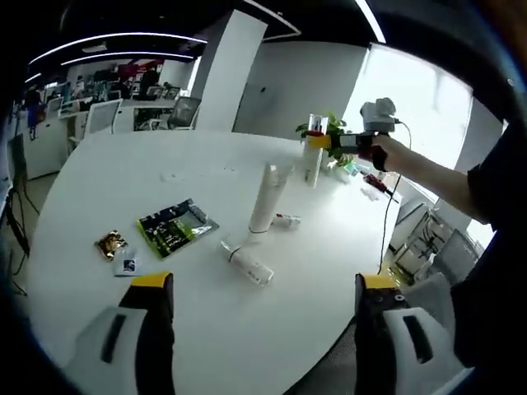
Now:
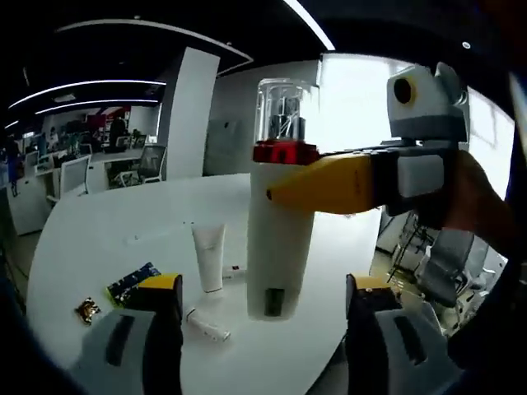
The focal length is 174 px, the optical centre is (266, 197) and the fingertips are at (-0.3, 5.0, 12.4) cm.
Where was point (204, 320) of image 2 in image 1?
[250, 259]
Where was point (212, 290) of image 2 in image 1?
[258, 231]
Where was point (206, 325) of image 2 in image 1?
[252, 264]
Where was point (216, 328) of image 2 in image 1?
[262, 269]
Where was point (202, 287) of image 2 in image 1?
[250, 227]
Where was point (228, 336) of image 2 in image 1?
[271, 278]
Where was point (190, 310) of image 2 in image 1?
[235, 249]
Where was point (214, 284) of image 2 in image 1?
[262, 225]
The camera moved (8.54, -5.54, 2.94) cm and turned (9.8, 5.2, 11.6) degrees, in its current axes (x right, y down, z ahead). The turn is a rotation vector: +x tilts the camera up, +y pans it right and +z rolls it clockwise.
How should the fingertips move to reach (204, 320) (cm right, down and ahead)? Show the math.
Match in image 1: (250, 259)
Lens distortion: too large to triangulate
Estimated depth ≈ 25.1 cm
Right of the camera ≈ -11.7 cm
Down from the camera ≈ 23.1 cm
Offset = (right, down, depth) - fingertips = (-11.7, 23.1, 25.1) - (-0.3, 5.0, 12.4) = (-11.4, 18.1, 12.7) cm
Between the fingers? no
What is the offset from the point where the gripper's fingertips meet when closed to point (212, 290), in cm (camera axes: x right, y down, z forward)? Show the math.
Match in image 1: (258, 231)
Lens distortion: too large to triangulate
Estimated depth ≈ 30.3 cm
Right of the camera ≈ -11.1 cm
Down from the camera ≈ 18.7 cm
Offset = (right, down, depth) - fingertips = (-11.1, 18.7, 30.3) - (-0.3, 5.0, 12.4) = (-10.8, 13.7, 17.9) cm
Between the fingers? no
